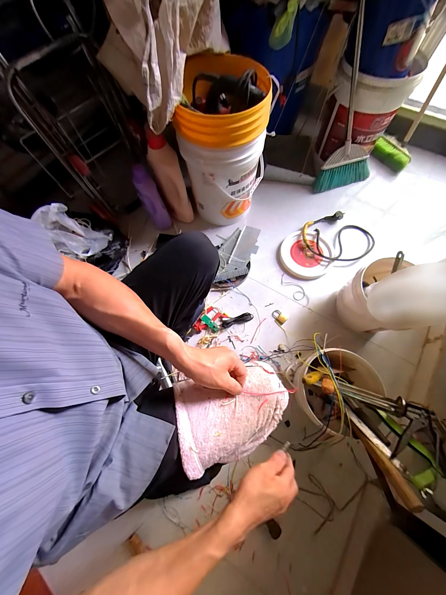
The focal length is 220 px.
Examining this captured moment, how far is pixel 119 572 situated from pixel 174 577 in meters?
0.075

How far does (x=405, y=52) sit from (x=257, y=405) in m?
1.262

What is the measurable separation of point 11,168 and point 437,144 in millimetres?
1898

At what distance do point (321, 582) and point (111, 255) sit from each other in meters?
1.170

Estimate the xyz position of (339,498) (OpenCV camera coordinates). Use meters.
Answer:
(0.348, 0.601, 0.651)

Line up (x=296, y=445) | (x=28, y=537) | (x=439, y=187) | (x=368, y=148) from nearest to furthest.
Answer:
(x=28, y=537) → (x=296, y=445) → (x=368, y=148) → (x=439, y=187)

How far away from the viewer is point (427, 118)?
3.443ft

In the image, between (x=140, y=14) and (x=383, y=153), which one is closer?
(x=140, y=14)

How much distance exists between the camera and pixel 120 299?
0.370m

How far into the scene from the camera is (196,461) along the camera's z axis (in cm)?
37.1

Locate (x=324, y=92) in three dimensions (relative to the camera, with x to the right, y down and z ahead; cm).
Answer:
(45.4, -92.0, 97.7)

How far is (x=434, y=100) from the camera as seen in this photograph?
3.257 feet

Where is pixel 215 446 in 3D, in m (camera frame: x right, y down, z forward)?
(-0.013, 0.262, 0.382)

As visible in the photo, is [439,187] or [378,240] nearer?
[439,187]

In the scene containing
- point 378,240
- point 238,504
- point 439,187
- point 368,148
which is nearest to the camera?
point 238,504

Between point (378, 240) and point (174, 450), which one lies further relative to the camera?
point (378, 240)

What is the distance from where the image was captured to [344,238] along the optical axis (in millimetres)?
976

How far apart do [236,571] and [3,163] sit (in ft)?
4.676

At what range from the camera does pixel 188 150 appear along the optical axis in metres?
0.695

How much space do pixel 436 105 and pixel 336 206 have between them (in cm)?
66.3

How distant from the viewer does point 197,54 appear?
0.579m

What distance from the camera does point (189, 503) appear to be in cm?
65.0

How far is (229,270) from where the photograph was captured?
2.984 ft
